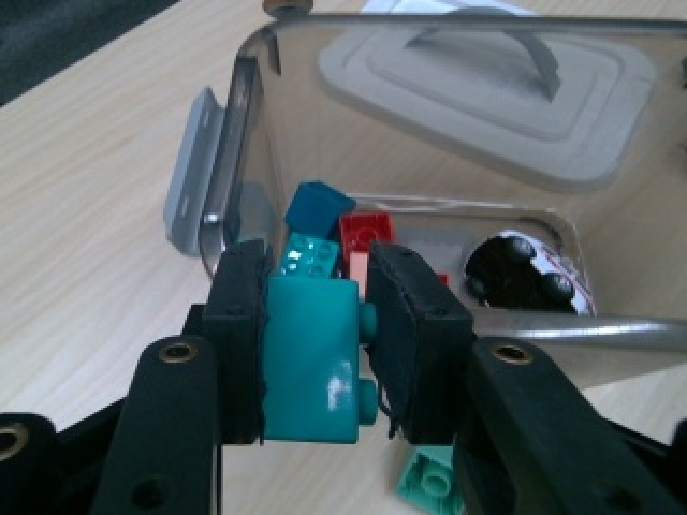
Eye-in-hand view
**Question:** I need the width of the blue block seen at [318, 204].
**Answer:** 30 mm

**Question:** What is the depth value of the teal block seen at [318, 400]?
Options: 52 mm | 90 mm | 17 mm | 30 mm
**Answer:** 90 mm

